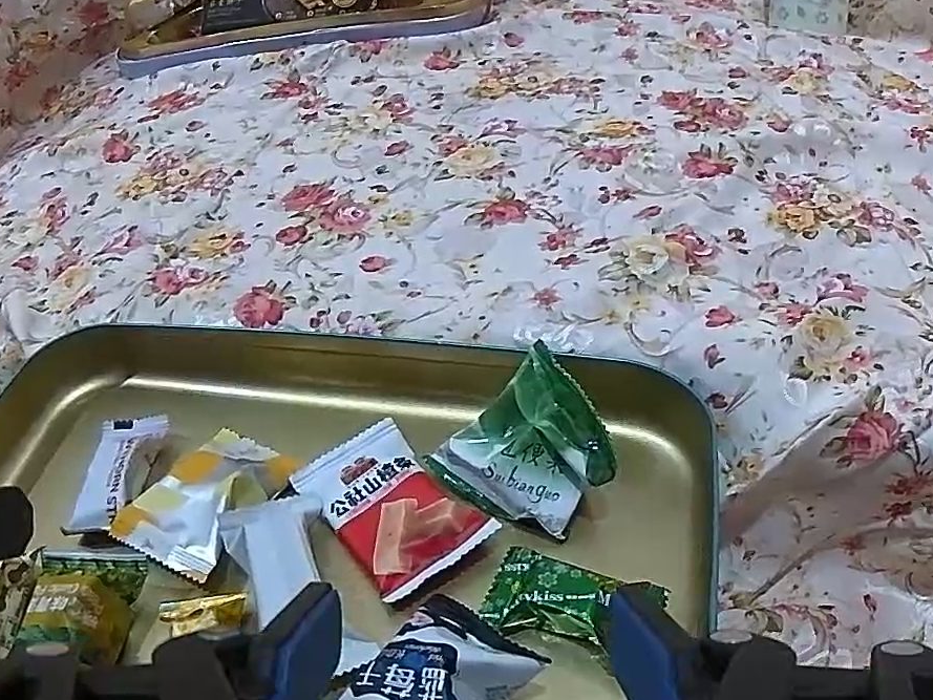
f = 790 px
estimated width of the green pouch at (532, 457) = 0.055 m
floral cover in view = yes
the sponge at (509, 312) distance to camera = sponge not found
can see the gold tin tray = yes
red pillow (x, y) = not in the image
